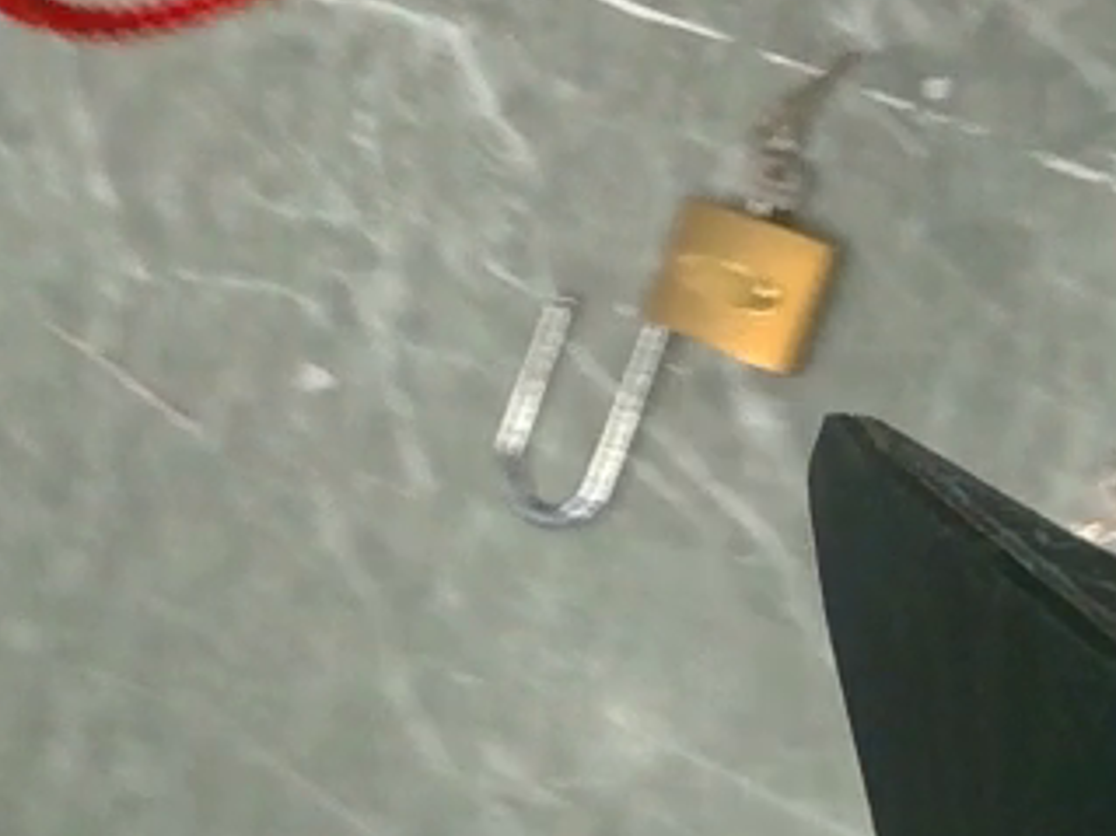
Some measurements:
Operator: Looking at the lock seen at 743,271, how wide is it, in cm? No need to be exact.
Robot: 6 cm.
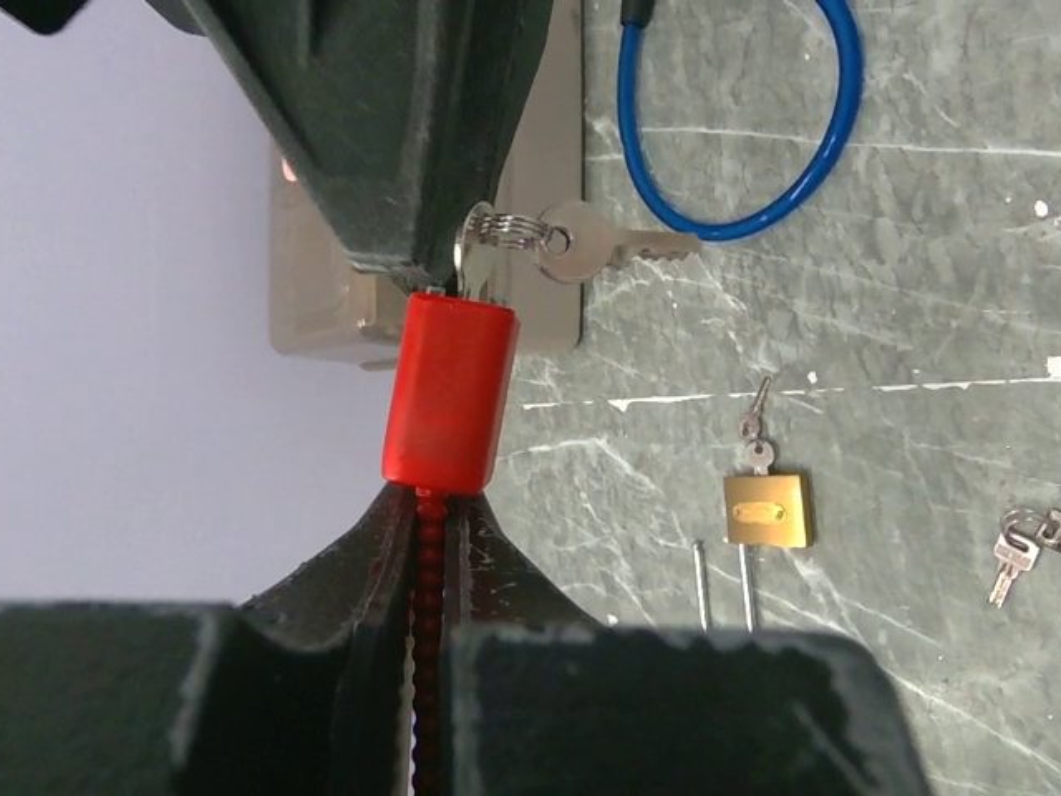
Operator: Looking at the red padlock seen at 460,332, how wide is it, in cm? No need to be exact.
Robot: 2 cm.
